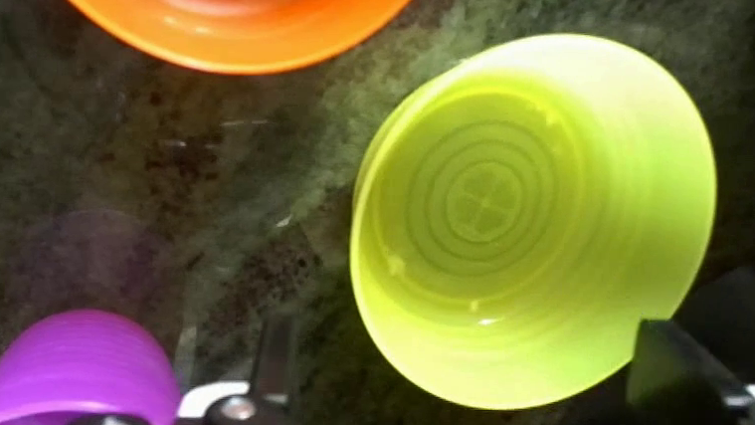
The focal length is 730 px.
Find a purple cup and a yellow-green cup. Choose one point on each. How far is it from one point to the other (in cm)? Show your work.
Purple cup: pixel (82, 365), depth ≈ 19.3 cm
Yellow-green cup: pixel (537, 183), depth ≈ 26.7 cm
Difference in the image plane ≈ 15.3 cm
Depth difference = 26.7 - 19.3 = 7.4 cm
Distance = √(difference in the image plane² + depth difference²) = √(15.3² + 7.4²) = 17.0 cm
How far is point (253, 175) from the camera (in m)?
0.246
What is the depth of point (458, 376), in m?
0.243
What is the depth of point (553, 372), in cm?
24.9
